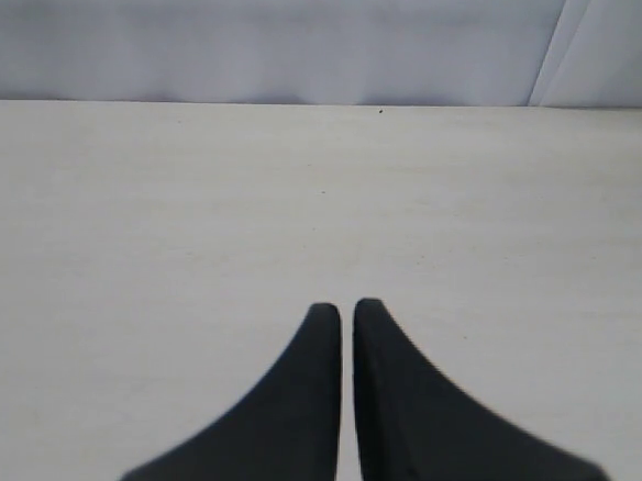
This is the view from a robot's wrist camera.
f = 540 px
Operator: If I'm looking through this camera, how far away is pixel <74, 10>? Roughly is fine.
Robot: 64 cm
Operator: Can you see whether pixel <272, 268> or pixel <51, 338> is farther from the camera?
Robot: pixel <272, 268>
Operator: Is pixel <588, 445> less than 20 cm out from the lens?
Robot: nope
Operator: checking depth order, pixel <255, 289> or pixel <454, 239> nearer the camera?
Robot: pixel <255, 289>
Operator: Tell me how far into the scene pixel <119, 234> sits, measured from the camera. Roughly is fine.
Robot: 46 cm
